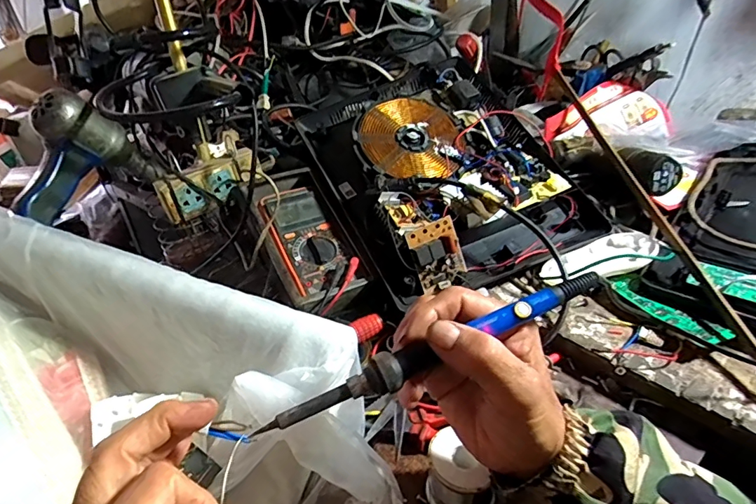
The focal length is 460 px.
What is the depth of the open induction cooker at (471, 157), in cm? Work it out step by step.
Edge pixels: (397, 79), (506, 280)
Actual span ≈ 30.3 cm
Apparent span = √((506 − 397)² + (280 − 79)²) = 229 px
Distance from the camera = focal length × actual span / apparent span = 460 × 30.3 / 229 = 60.9 cm
